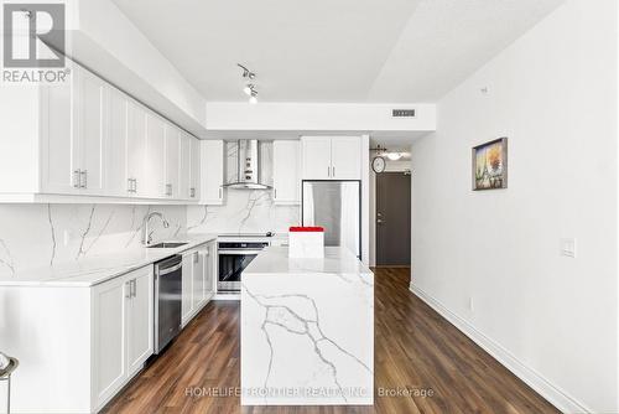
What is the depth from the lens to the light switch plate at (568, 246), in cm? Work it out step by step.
Edges: (568, 238), (568, 257)
Physical size across the line of sight ≈ 11.8 cm
Size in the image = 257 − 238 = 19 px
Focal length ≈ 340 px
Distance from the camera = focal length × physical size ÷ size in the image = 340 × 11.8 ÷ 19 = 211.2 cm
